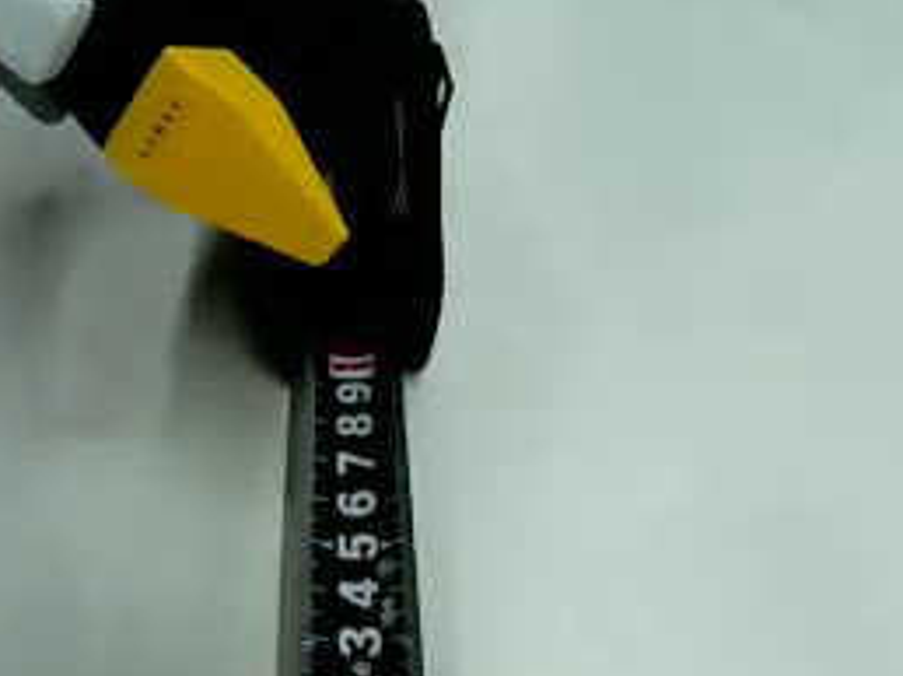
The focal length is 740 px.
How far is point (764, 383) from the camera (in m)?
0.18
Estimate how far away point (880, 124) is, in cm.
26.0
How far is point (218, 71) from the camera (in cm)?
14.1
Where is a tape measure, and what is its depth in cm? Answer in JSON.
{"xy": [351, 569], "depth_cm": 13.6}
